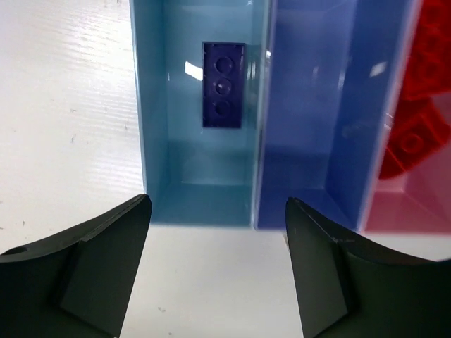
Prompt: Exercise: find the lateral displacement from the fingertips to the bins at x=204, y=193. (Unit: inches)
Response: Around 0.5 inches left.

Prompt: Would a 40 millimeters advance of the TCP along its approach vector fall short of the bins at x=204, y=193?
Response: yes

